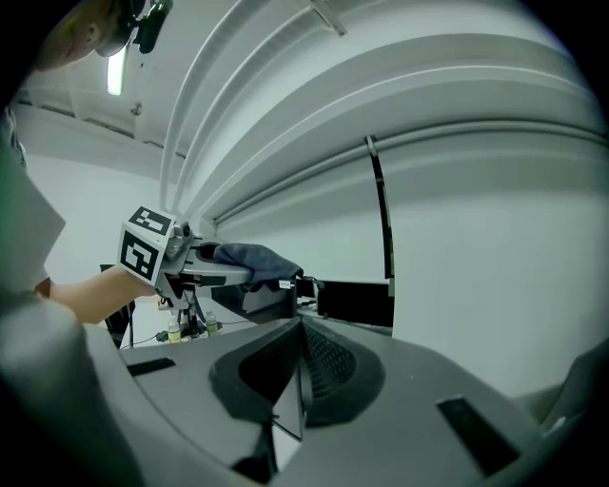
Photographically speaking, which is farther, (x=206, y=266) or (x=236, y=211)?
(x=236, y=211)

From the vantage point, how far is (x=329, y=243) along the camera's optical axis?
0.636 m

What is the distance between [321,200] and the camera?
0.693 meters

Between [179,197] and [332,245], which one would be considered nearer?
[332,245]

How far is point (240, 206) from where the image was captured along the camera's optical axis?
1.172 meters

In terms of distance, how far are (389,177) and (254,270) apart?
58.9cm

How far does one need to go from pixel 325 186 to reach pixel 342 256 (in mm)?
354

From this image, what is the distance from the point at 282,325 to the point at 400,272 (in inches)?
19.37

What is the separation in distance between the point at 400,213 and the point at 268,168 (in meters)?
0.707

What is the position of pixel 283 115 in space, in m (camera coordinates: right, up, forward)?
(-0.111, 0.667, 0.585)

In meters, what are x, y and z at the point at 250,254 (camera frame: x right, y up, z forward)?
(-0.079, -0.013, 0.203)

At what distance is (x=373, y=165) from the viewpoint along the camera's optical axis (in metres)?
0.541

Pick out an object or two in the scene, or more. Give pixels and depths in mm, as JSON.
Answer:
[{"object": "cloth", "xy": [253, 262], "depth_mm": 204}]

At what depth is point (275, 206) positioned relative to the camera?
2.996 feet

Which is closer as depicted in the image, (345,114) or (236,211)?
(345,114)

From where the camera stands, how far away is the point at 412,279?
0.412 m

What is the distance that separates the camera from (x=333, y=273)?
60.8 cm

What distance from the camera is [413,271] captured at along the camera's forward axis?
413 millimetres
